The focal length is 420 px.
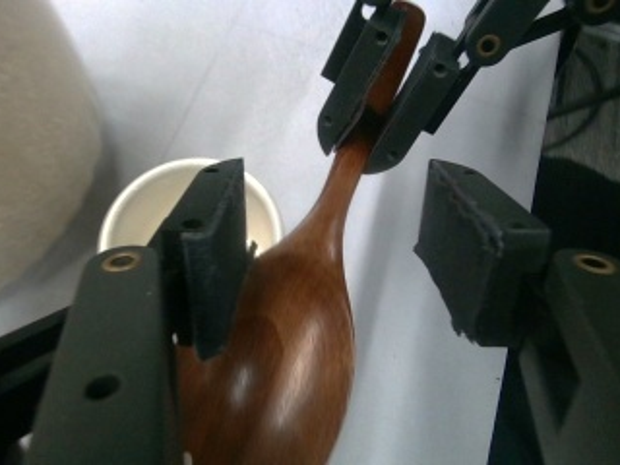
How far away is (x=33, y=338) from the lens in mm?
72

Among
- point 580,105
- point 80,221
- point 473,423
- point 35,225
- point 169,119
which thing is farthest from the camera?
point 580,105

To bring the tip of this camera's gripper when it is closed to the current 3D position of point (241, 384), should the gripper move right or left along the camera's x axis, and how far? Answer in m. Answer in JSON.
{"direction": "left", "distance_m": 0.019}

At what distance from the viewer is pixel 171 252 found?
8.1 centimetres

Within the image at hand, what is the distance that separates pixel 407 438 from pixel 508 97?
20.4 cm

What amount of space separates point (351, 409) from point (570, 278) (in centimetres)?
14.5

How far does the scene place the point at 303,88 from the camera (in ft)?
0.822

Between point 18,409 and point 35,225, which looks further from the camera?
point 35,225

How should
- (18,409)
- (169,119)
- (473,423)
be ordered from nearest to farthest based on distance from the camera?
(18,409) < (473,423) < (169,119)

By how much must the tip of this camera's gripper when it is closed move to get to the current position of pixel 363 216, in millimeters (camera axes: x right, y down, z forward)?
(25, -4, 119)

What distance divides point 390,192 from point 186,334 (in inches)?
6.61

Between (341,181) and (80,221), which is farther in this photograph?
(80,221)

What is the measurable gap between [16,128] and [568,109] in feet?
3.764

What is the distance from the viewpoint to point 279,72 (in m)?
0.253

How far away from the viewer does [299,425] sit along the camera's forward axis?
9.2 centimetres

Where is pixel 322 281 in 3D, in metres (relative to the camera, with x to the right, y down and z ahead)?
(0.003, 0.012, 0.102)

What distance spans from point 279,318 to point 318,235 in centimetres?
2.3

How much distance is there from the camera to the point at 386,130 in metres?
0.128

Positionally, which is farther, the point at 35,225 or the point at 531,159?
the point at 531,159

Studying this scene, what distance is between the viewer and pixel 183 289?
0.083m

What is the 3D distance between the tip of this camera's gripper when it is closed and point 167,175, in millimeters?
76

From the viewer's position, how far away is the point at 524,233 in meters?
0.079

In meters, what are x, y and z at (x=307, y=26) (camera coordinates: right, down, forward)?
(-0.002, -0.131, 0.266)

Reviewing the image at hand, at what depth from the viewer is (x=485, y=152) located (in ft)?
0.801

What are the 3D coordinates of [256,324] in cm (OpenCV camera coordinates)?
(-1.2, 2.1, 9.8)

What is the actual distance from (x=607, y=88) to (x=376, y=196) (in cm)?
113.2

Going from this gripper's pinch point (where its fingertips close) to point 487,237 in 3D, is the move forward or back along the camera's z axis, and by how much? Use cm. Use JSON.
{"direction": "back", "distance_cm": 2.4}
